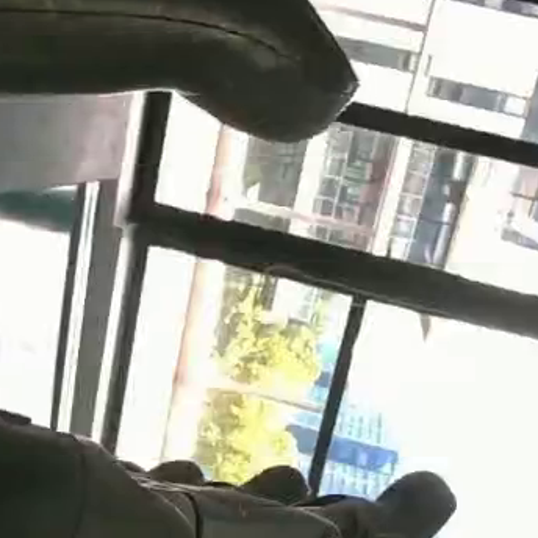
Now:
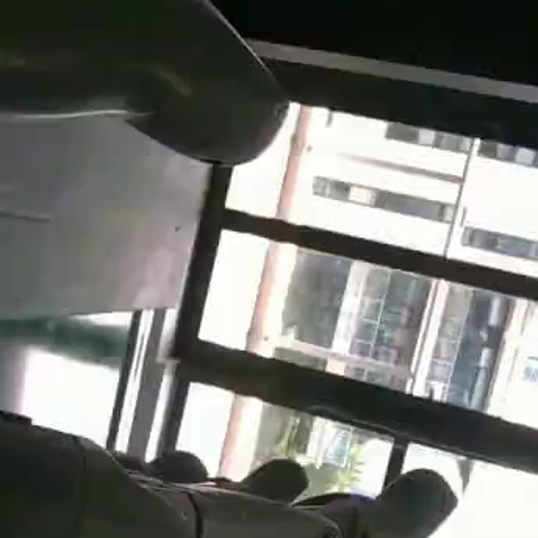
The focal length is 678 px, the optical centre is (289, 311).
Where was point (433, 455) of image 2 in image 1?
[394, 313]
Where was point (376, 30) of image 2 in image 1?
out of view
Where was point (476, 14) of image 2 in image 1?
out of view
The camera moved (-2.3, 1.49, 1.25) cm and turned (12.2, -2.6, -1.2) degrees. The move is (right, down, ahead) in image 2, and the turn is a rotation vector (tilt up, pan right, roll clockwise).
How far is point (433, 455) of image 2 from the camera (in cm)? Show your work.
Match in image 1: (394, 313)
Lens distortion: small
With the camera's turn undone = (394, 313) rotated by (-12.2, 2.6, 1.2) degrees = (427, 463)
Parallax in y = 463 - 455 = 8 px, too small to triangulate
Depth ≈ 229.5 cm
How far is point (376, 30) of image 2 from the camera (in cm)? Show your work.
Match in image 1: out of view, so can't triangulate
Depth ≈ 42.1 cm
